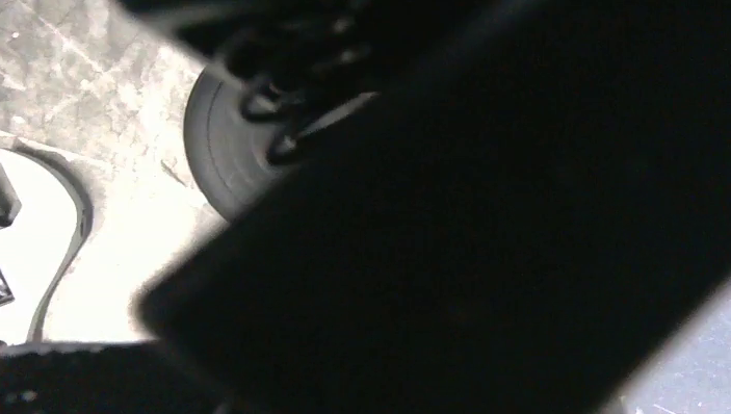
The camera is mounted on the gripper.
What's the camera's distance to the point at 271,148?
22.7 cm

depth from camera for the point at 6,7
19.8 cm

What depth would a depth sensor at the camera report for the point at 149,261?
22.0 cm

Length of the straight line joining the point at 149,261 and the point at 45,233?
4.4 cm

